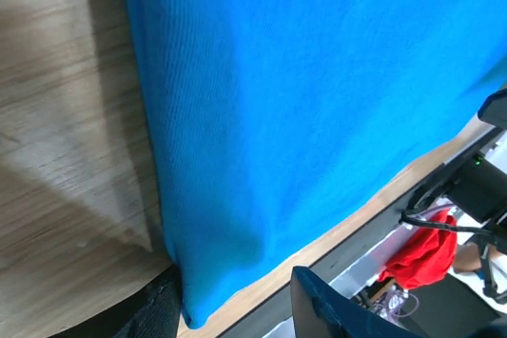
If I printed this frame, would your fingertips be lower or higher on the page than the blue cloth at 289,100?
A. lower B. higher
A

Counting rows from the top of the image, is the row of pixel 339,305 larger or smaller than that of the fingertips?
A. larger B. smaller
A

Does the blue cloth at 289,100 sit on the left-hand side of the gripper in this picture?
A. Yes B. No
B

